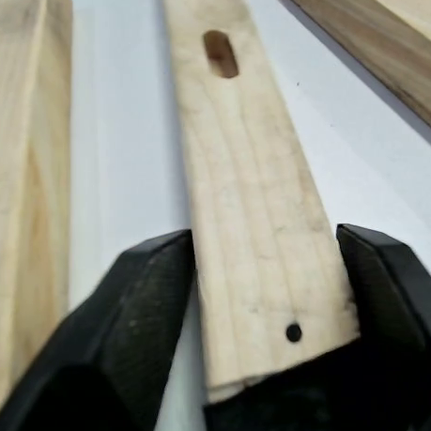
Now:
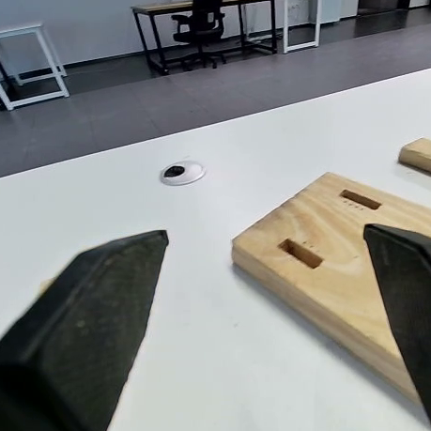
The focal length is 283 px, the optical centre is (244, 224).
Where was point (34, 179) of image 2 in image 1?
out of view
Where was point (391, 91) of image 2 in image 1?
out of view
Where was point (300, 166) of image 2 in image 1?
out of view
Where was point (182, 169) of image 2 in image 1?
out of view
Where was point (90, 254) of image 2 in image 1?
on the gripper
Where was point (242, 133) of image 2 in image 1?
out of view
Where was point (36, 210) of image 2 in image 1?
out of view
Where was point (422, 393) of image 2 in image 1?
on the gripper
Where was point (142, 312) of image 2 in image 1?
on the gripper
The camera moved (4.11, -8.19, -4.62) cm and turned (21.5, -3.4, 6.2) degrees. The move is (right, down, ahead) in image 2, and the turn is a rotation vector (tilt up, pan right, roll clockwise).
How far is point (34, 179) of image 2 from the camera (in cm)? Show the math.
In image 1: out of view, so can't triangulate
Estimated depth ~ 37.4 cm
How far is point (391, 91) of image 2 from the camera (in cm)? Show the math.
In image 1: out of view, so can't triangulate
Estimated depth ~ 52.6 cm
